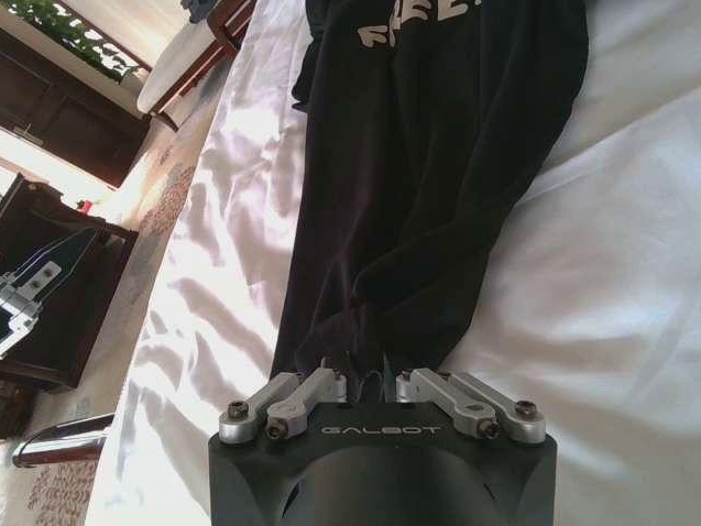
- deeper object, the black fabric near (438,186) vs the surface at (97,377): the surface at (97,377)
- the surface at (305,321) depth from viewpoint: 0.335 metres
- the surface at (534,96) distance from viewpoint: 0.289 metres
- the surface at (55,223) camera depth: 3.073 metres
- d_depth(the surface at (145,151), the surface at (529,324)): 4.156 metres
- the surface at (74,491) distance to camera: 1.990 metres
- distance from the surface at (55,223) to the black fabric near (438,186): 3.539 metres
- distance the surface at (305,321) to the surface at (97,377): 2.723 metres
